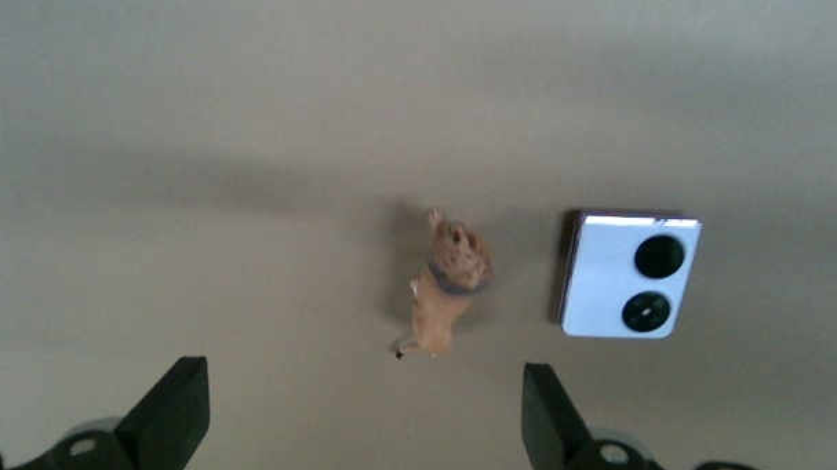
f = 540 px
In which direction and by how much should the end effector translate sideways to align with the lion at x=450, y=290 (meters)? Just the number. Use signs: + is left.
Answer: -0.036
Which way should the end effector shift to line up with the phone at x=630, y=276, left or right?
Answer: right
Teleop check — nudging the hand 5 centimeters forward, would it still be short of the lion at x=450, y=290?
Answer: yep
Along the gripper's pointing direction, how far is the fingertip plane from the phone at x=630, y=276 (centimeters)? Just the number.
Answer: 15.9
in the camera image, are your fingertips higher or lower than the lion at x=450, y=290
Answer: lower
